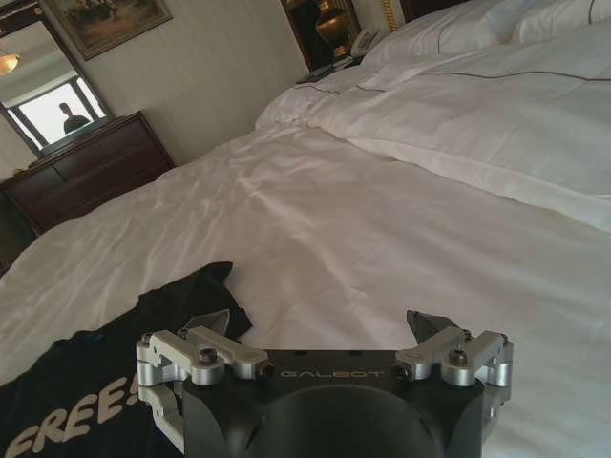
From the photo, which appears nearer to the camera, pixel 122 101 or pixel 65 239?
pixel 65 239

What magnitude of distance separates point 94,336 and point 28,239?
3016 mm

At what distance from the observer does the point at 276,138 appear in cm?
130.7

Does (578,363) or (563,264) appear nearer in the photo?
(578,363)

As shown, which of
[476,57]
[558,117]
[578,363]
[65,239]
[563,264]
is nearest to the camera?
[578,363]

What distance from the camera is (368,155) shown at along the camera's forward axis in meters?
0.75

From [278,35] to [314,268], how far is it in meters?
3.45

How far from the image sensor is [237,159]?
1264 millimetres

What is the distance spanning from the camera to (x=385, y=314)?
1.270ft

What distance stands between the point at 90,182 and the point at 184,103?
3.536ft

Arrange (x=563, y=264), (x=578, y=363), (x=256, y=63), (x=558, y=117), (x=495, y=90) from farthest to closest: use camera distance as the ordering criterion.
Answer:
(x=256, y=63) > (x=495, y=90) > (x=558, y=117) > (x=563, y=264) > (x=578, y=363)

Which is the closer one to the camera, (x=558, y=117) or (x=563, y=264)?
(x=563, y=264)

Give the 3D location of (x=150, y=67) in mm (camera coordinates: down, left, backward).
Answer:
(-1397, 1278, -3142)

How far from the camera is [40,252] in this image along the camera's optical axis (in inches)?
49.72

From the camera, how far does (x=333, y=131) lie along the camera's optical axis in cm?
94.3

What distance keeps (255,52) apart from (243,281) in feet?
10.90

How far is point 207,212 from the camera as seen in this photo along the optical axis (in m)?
0.89

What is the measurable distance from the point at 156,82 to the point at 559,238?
11.340 feet

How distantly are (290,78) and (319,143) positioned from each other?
9.517 ft

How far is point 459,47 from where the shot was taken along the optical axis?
1227 millimetres

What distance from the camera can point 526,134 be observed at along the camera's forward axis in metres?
0.43

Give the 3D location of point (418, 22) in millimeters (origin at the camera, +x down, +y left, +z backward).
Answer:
(-924, -516, -1632)

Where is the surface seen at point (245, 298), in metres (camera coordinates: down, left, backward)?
(0.092, 0.077, -0.521)
